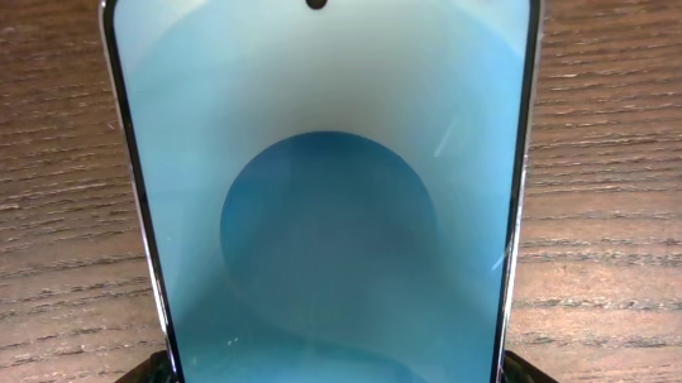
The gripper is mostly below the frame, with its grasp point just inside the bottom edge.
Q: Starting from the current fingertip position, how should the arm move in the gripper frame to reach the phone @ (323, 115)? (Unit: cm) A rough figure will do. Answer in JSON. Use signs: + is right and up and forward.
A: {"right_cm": 0, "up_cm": 6, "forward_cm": 0}
